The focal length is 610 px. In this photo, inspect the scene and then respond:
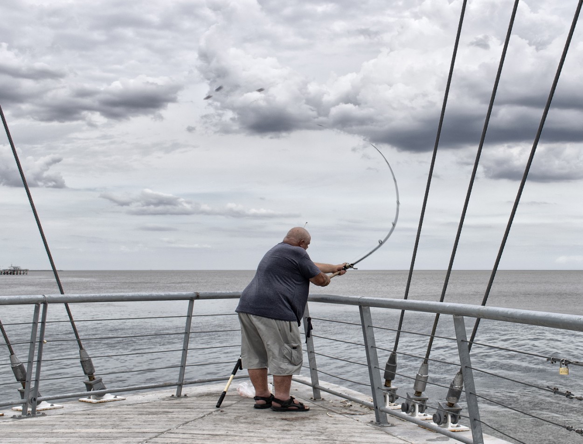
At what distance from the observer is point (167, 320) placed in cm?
3180

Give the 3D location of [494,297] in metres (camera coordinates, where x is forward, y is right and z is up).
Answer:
(60.03, 19.87, -7.39)

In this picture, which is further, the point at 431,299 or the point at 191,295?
the point at 431,299

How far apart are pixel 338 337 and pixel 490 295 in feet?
144

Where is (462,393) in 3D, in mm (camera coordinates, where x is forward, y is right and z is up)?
(11031, 3082, -3077)

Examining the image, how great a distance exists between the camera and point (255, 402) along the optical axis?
500 centimetres

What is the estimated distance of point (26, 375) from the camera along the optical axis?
478 cm

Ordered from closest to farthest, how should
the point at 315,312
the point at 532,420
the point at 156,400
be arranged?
the point at 156,400 < the point at 532,420 < the point at 315,312

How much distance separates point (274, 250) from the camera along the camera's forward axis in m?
4.83

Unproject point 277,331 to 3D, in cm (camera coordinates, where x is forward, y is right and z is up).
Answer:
(471, -11, -84)

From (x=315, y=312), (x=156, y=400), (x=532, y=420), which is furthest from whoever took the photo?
(x=315, y=312)

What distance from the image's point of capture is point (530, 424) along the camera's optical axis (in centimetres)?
1003

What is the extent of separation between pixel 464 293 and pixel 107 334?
53.4 meters

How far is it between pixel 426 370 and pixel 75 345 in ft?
60.1

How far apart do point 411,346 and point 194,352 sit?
22.8 feet

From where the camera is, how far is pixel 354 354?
17.2 metres

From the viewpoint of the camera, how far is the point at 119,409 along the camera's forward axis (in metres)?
5.02

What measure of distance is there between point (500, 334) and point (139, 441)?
22679mm

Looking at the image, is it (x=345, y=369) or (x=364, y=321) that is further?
(x=345, y=369)

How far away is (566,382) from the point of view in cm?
1362

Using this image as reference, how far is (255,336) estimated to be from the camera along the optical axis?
487 centimetres

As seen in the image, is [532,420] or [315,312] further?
[315,312]

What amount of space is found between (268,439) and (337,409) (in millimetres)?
1048
